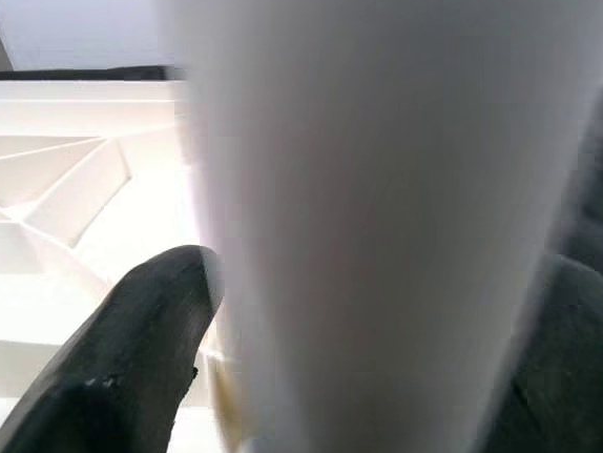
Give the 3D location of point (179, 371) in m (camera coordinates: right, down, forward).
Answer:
(-0.020, 0.024, 0.071)

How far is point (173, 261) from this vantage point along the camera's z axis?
84 millimetres

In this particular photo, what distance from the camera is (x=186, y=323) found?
74 millimetres

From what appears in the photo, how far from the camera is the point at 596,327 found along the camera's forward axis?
0.064 m

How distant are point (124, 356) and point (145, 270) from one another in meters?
0.023

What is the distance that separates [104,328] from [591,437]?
2.84 inches

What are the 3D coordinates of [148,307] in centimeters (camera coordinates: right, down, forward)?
(-2.4, 1.3, 6.7)

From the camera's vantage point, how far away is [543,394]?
70mm

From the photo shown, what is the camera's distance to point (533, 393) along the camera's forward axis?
0.071 m

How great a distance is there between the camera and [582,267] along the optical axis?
0.240 feet

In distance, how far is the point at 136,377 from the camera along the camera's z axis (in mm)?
60

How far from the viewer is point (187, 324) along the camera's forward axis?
74 millimetres

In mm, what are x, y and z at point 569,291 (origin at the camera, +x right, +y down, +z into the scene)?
(44, 11, 69)

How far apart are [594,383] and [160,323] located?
6.5 centimetres

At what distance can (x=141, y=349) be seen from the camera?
2.43 inches
